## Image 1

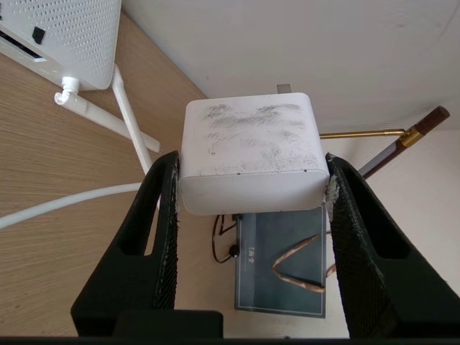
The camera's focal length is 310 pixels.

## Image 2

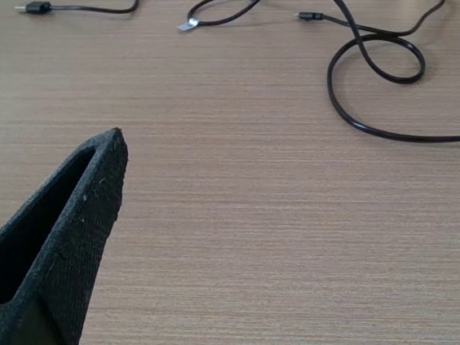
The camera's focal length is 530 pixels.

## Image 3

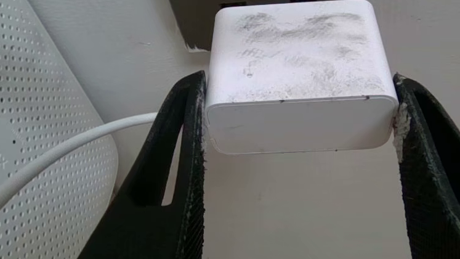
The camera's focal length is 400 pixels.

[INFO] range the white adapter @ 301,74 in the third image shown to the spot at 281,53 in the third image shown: 1.2 cm
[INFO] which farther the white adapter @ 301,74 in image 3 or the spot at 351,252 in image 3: the spot at 351,252 in image 3
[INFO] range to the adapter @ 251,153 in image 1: 12.5 cm
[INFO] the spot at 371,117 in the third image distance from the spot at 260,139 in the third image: 3.7 cm
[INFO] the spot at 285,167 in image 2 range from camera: 29.7 cm
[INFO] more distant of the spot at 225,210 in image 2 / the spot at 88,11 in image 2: the spot at 88,11 in image 2
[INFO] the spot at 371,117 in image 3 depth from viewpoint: 12.2 cm
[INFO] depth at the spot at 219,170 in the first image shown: 12.1 cm
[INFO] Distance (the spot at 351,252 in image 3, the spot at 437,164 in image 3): 38.1 cm
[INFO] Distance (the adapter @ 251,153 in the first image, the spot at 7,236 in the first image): 19.2 cm
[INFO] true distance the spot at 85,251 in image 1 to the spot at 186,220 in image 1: 24.8 cm
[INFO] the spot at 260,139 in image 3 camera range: 13.4 cm
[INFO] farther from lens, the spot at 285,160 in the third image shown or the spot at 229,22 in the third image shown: the spot at 285,160 in the third image shown
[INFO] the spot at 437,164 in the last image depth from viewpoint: 9.4 cm
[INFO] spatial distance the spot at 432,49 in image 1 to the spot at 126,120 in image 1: 40.9 cm
